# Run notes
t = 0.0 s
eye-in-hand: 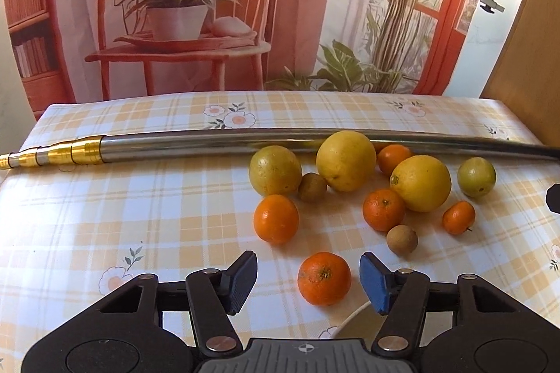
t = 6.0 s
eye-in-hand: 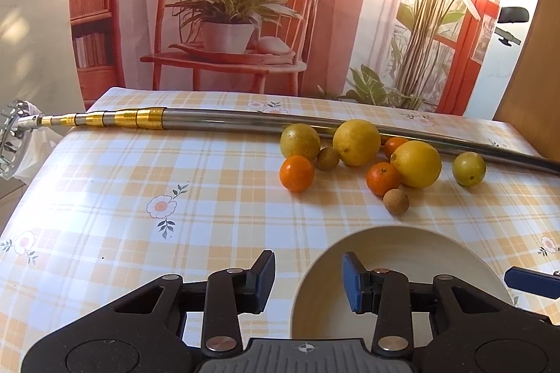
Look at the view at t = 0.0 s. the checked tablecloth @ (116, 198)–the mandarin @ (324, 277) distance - 20.4 centimeters
